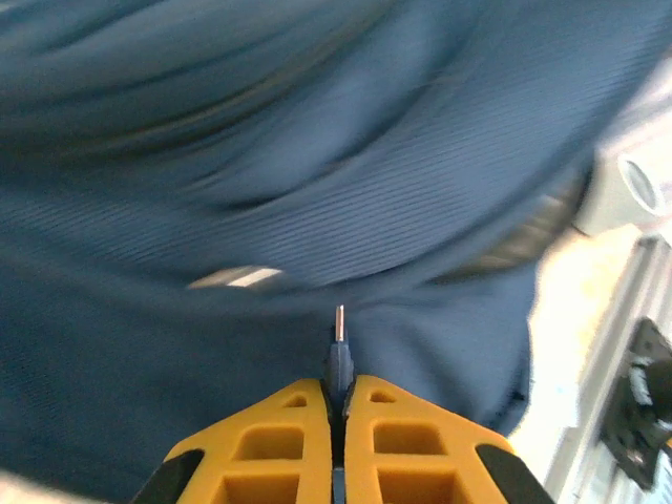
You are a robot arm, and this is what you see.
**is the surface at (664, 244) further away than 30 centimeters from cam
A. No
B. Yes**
B. Yes

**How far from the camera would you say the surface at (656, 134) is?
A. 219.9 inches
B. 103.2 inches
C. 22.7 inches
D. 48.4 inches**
C. 22.7 inches

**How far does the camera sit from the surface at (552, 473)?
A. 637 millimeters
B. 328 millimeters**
B. 328 millimeters

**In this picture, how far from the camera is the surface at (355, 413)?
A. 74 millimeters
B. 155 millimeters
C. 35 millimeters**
A. 74 millimeters

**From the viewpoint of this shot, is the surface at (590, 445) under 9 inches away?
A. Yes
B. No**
B. No

